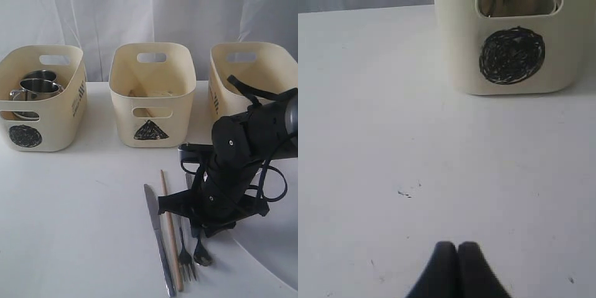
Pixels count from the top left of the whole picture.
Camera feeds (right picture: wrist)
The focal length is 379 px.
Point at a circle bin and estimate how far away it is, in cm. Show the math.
Position in the image: (515, 69)
Endpoints: (443, 47), (584, 47)
Size in pixels = 584 - 443 = 141 px
Real size ≈ 13.5 cm
Depth = focal length × real size / size in pixels = 379 × 13.5 / 141 = 36.3 cm
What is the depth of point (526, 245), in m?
0.259
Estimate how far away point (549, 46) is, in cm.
35.7
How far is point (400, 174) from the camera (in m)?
0.323
